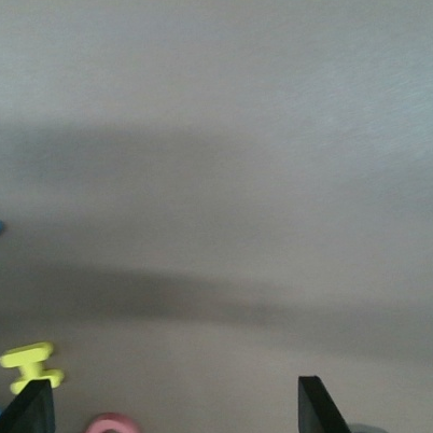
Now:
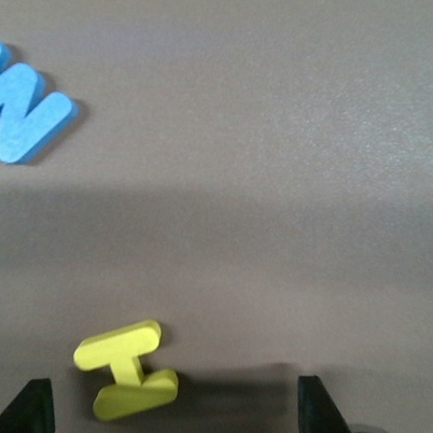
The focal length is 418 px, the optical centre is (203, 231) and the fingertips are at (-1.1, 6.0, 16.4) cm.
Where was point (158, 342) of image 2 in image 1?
[52, 353]
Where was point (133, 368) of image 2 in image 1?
[33, 368]
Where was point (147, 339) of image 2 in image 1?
[41, 354]
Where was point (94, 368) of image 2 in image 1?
[10, 367]
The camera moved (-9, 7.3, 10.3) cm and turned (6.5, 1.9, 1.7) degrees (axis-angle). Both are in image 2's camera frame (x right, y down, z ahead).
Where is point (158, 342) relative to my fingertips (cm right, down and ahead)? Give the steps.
In image 1: (52, 353)
Lens distortion: small
With the camera's turn undone = (52, 353) rotated by (-6.5, -1.9, -1.7) degrees = (34, 413)
Shift in x = 34 − 158 = -124 px
Pixels from centre = 34 − 203 = -169 px
Depth = (focal length × move right − pixels from centre × move ahead) / shift = (418 × (-9) − (-169) × 10.3) / (-124) = (-3762 − (-1740.7)) / (-124) = -2021.3 / (-124) = 16.3 cm
Right of the camera = (x − centre x) × depth / focal length = (158 − 203) × 16.3 / 418 = -1.8 cm
Down from the camera = (y − centre y) × depth / focal length = (342 − 231) × 16.3 / 418 = 4.3 cm
Offset = (right, down, depth) − fingertips = (-1.8, 4.3, 16.3) − (-1.1, 6.0, 16.4) = (-0.7, -1.7, -0.1) cm
If I closed now, would that point be between the fingertips? maybe
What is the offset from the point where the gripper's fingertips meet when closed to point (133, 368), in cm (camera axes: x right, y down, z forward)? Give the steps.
In image 1: (33, 368)
Lens distortion: small
With the camera's turn undone = (33, 368) rotated by (-6.5, -1.9, -1.7) degrees = (13, 431)
Shift in x = 13 − 133 = -120 px
Pixels from centre = 13 − 203 = -190 px
Depth = (focal length × move right − pixels from centre × move ahead) / shift = (418 × (-9) − (-190) × 10.3) / (-120) = (-3762 − (-1957)) / (-120) = -1805 / (-120) = 15.0 cm
Right of the camera = (x − centre x) × depth / focal length = (133 − 203) × 15.0 / 418 = -2.5 cm
Down from the camera = (y − centre y) × depth / focal length = (368 − 231) × 15.0 / 418 = 4.9 cm
Offset = (right, down, depth) − fingertips = (-2.5, 4.9, 15.0) − (-1.1, 6.0, 16.4) = (-1.4, -1.1, -1.4) cm
If I closed now, would that point be between the fingertips? maybe
